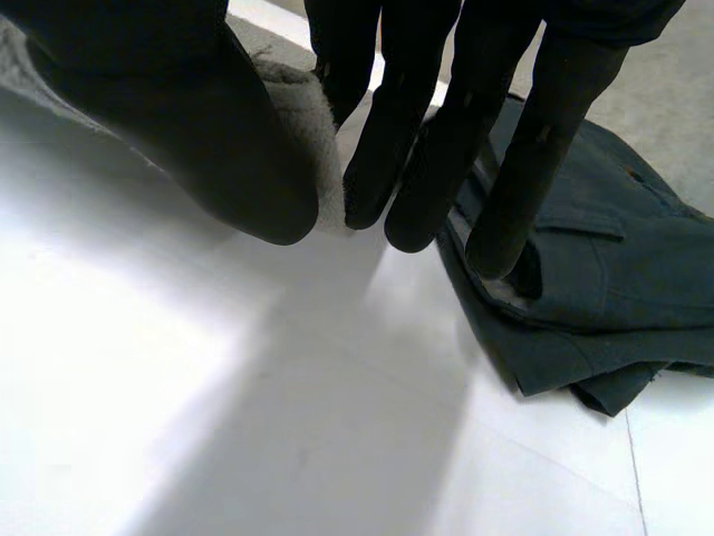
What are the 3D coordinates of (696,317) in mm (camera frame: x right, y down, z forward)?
(171, 26, 216)

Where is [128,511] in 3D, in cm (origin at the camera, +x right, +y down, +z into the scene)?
(-6.5, 7.1, 12.6)

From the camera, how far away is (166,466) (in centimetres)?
13.7

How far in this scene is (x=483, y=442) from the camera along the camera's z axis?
18.1 centimetres

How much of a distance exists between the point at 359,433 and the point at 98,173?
0.179 meters

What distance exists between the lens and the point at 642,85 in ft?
1.814

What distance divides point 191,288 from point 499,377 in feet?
0.483

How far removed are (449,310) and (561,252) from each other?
6.3 centimetres

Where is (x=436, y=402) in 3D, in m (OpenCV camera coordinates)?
(0.036, 0.059, 0.189)

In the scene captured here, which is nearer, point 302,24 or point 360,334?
point 360,334

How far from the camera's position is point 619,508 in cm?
18.2

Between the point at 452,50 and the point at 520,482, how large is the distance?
1.924ft

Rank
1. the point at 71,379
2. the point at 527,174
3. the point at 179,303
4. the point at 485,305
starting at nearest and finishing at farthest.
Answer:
the point at 527,174 → the point at 71,379 → the point at 179,303 → the point at 485,305

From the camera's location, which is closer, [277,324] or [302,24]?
[277,324]

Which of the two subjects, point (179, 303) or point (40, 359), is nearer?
point (40, 359)

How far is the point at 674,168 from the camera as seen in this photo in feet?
1.927

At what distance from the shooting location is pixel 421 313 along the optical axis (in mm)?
228

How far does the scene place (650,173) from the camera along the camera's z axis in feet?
1.067

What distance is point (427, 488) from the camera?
16.0 cm

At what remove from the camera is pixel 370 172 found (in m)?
0.134

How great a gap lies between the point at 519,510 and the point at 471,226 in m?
0.158

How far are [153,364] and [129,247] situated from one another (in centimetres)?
6.1

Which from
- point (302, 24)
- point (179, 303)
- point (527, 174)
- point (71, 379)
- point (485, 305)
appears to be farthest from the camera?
point (302, 24)
